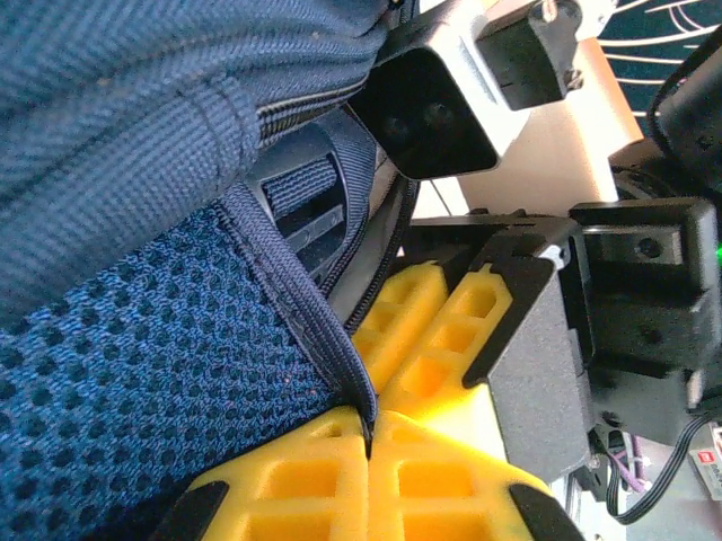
Operator: At what distance from the camera does point (x=217, y=384) appear?
Robot: 7 cm.
Operator: Give me the depth of point (x=280, y=406).
Robot: 8 cm.
Operator: What depth does the camera see point (x=681, y=54) at?
Robot: 51 cm.
Operator: What is the direct line distance between point (x=217, y=384) and point (x=681, y=54)?
Robot: 65 cm.
Operator: What's the camera's distance to point (x=262, y=58)?
Robot: 7 cm.
